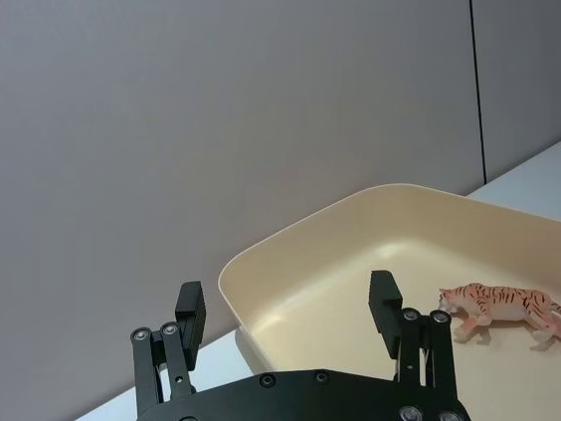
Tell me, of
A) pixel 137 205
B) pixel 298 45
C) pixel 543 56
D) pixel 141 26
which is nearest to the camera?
pixel 141 26

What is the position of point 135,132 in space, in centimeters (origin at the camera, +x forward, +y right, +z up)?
(32.3, -12.1, 6.5)

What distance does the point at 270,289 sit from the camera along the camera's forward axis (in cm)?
41.0

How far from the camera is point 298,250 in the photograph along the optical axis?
423 millimetres

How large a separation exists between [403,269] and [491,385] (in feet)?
0.511

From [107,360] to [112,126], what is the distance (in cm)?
21.9

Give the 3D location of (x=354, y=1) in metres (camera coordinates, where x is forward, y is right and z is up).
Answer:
(0.397, 0.074, 0.210)

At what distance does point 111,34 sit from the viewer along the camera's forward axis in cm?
29.5

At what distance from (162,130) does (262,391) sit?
0.266 metres

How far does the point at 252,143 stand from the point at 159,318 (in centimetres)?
19.4

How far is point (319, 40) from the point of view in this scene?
1.276 ft

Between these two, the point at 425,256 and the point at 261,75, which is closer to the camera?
the point at 261,75

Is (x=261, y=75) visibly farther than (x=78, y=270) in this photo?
Yes

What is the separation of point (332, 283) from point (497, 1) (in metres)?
0.414

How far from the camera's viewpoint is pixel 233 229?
39.4 cm

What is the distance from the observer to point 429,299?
0.378 meters

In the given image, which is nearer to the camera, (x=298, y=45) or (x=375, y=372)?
(x=375, y=372)

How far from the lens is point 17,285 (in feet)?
1.003

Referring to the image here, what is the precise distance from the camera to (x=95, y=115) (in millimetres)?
304

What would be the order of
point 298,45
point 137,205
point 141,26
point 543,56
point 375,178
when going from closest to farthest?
point 141,26 → point 137,205 → point 298,45 → point 375,178 → point 543,56

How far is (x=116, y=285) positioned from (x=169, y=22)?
0.756 feet

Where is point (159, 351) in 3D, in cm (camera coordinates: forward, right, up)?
(15.1, -4.8, -5.6)

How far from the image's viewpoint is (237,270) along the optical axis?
15.11 inches
